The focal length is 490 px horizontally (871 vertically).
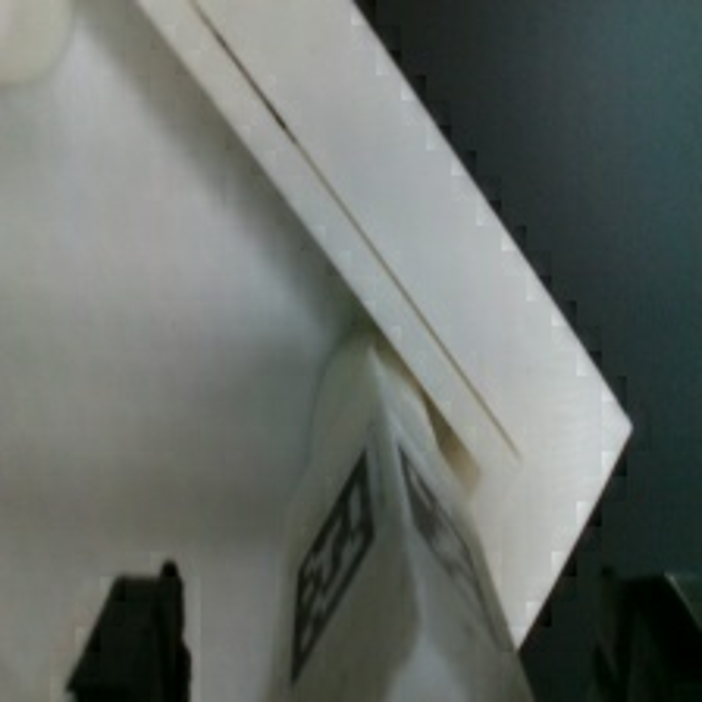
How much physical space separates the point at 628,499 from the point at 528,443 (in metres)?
0.059

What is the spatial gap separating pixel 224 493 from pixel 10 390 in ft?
0.193

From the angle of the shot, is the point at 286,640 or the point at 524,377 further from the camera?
the point at 524,377

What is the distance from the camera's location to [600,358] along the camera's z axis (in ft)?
0.484

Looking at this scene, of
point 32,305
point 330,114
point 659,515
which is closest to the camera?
point 330,114

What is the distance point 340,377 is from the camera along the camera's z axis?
0.127m

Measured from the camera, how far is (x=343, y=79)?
0.339ft

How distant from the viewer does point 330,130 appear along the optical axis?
0.105 m

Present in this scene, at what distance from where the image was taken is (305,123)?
0.104 m

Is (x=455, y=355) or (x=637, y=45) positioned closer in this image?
(x=455, y=355)

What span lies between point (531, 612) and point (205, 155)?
4.16 inches

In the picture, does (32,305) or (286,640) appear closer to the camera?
(286,640)

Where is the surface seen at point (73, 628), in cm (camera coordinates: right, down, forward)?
(-8.4, 4.7, 14.7)

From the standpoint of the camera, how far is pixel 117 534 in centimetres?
14.3

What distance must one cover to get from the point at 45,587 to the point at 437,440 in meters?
0.116

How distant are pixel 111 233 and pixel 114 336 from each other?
0.016m

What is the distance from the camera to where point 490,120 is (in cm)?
13.5

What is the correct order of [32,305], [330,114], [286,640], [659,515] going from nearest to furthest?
[286,640]
[330,114]
[32,305]
[659,515]

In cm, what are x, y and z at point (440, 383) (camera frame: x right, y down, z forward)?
(2.0, 0.5, 11.5)

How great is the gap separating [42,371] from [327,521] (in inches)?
3.90

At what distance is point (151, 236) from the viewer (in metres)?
0.130

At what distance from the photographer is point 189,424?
13.9cm

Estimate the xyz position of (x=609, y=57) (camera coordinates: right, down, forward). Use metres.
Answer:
(0.069, -0.044, 0.135)
